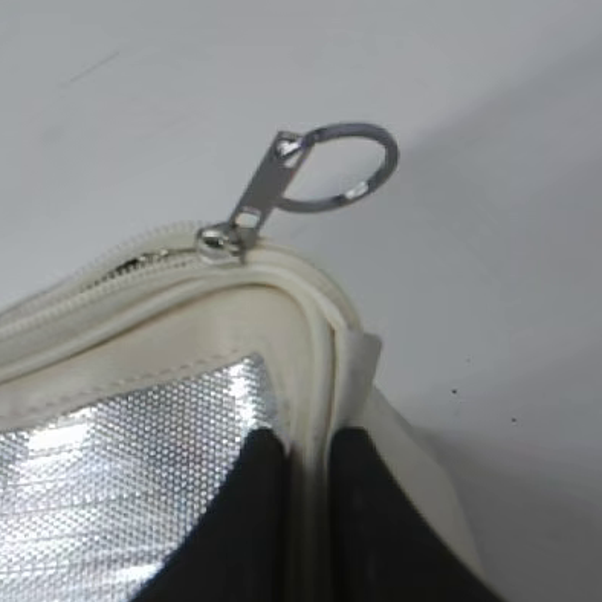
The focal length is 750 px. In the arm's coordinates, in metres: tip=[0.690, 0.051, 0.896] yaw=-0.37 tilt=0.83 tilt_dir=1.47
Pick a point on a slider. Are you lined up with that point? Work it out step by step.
Slider: at (262, 190)
Going straight down, the gripper lands at: (406, 553)
Error right in the image ≈ -0.050 m
Error up in the image ≈ 0.137 m
Image right, in the arm's axes = (cos(yaw), sin(yaw)) = (cos(-0.37), sin(-0.37)) = (0.932, -0.362)
Image up, in the arm's axes = (-sin(yaw), cos(yaw)) = (0.362, 0.932)
Move = error right × image right + error up × image up = -0.050 × (0.932, -0.362) + 0.137 × (0.362, 0.932) = (0.003, 0.146) m
Goal = tip + move = (0.690, 0.051) + (0.003, 0.146) = (0.693, 0.197) m
Distance to move = √(0.003² + 0.146²) = 0.146 m
Lined up (within 0.02 m)? 0.146 ≥ 0.02, so no
